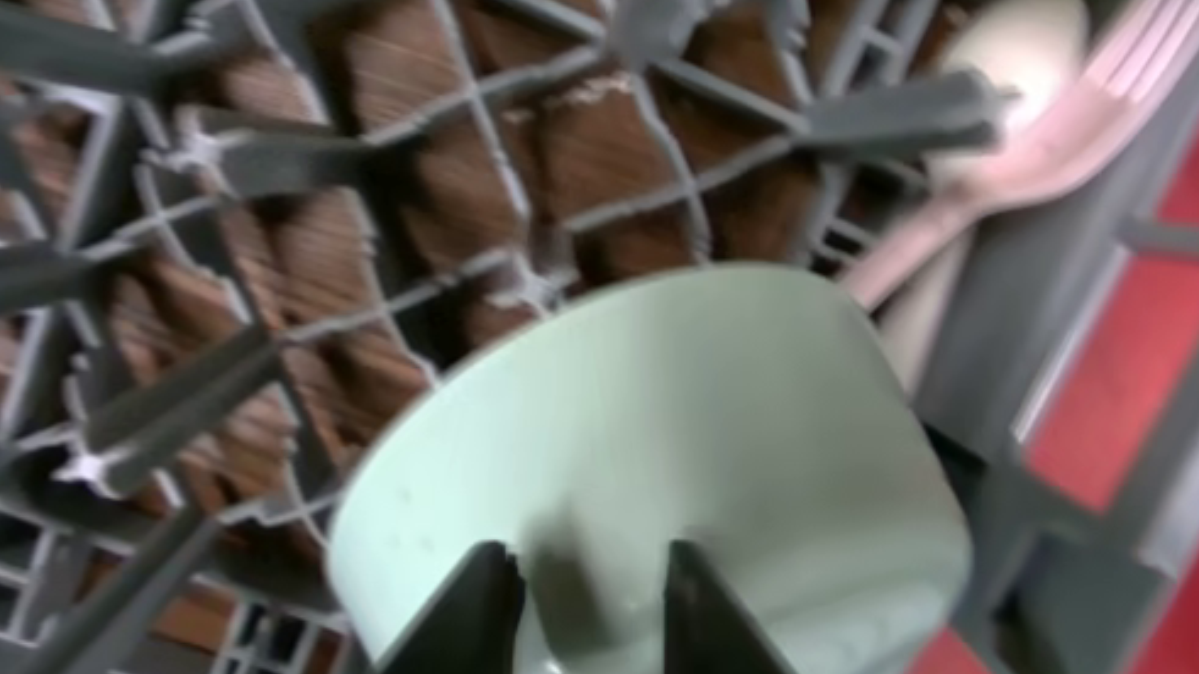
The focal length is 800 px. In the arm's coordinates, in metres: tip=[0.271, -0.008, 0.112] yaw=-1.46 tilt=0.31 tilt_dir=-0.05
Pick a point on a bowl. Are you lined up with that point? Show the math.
Bowl: at (662, 423)
Spot straight below the gripper: (582, 565)
Error right in the image ≈ 0.011 m
Error up in the image ≈ 0.017 m
Image right, in the arm's axes = (cos(yaw), sin(yaw)) = (cos(-1.46), sin(-1.46)) = (0.111, -0.994)
Image up, in the arm's axes = (-sin(yaw), cos(yaw)) = (0.994, 0.111)
Move = error right * image right + error up * image up = 0.011 * (0.111, -0.994) + 0.017 * (0.994, 0.111) = (0.018, -0.009) m
New position = tip + move = (0.271, -0.008) + (0.018, -0.009) = (0.289, -0.017) m
Distance to move = sqrt(0.018^2 + (-0.009)^2) = 0.02012 m
Lined up (within 0.02 m)? 0.02012 >= 0.02, so no
